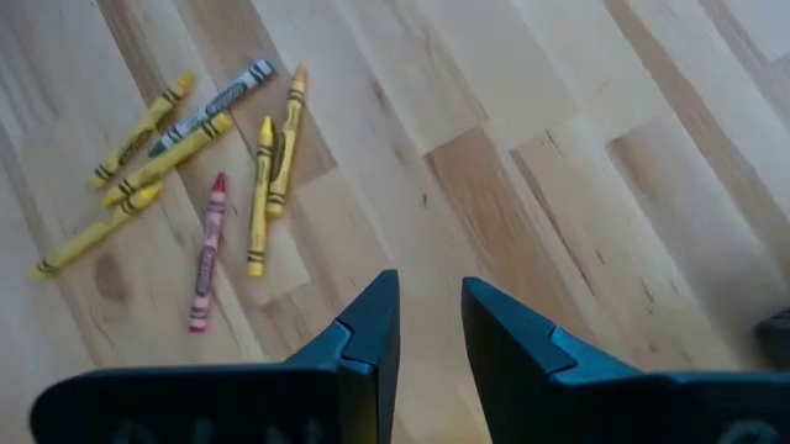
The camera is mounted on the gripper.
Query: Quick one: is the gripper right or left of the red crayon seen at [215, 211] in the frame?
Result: right
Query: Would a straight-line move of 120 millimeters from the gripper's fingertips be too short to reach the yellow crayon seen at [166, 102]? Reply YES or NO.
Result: YES.
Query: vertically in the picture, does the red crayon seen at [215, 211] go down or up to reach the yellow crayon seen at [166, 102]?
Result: up
